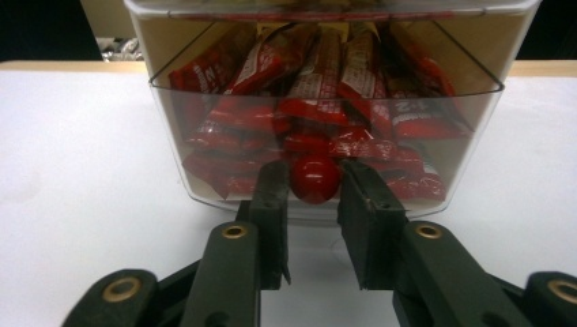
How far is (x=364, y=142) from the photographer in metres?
0.097

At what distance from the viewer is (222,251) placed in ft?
0.202

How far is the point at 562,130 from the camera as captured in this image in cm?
21.8

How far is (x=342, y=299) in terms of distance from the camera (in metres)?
0.127

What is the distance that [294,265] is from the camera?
140mm

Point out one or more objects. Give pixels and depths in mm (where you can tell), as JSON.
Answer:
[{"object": "clear bin", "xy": [207, 145]}, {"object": "red packets", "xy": [320, 102], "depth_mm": 92}]

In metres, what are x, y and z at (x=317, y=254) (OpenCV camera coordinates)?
(0.014, 0.044, 0.144)

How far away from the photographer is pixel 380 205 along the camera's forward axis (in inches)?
2.83

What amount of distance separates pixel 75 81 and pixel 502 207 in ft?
1.260

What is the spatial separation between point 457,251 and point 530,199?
0.147 meters

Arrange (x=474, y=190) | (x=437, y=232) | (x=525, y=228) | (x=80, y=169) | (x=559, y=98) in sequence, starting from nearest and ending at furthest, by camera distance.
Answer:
(x=437, y=232) → (x=525, y=228) → (x=474, y=190) → (x=80, y=169) → (x=559, y=98)

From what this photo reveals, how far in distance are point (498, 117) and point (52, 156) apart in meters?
0.337

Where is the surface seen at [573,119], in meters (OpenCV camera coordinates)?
(0.222, -0.034, 0.229)

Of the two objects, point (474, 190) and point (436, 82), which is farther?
point (474, 190)

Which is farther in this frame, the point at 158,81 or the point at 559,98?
the point at 559,98

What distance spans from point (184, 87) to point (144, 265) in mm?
90

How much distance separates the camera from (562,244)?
5.68 inches

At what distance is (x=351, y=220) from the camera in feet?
0.274
